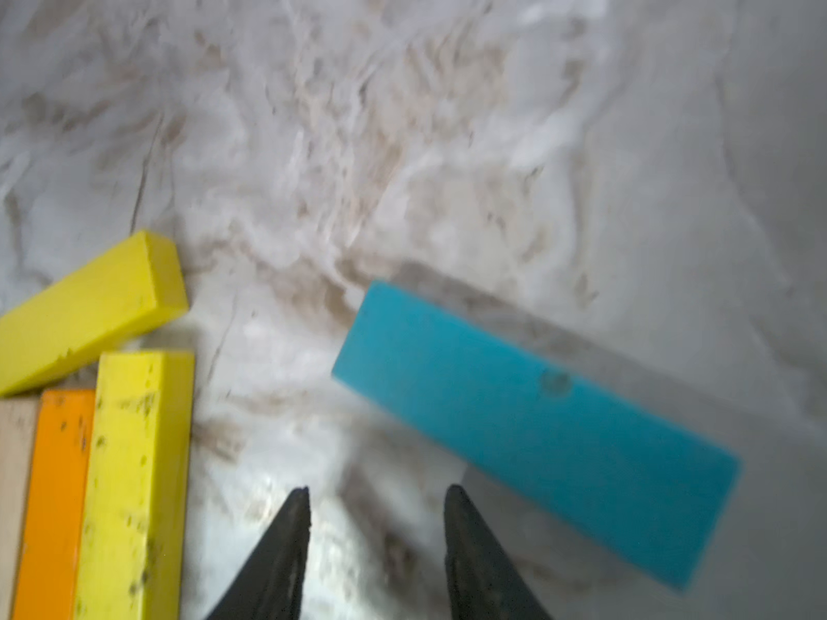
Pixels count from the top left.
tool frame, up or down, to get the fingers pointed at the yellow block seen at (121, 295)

up

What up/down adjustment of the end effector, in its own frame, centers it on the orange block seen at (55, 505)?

down by 2.5 centimetres

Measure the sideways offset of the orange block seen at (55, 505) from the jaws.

left by 11.4 centimetres

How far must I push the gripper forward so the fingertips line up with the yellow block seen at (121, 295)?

5.1 centimetres

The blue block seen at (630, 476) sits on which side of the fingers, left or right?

right

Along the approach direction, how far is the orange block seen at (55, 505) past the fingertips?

1.7 centimetres

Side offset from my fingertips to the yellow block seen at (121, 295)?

left by 9.4 centimetres

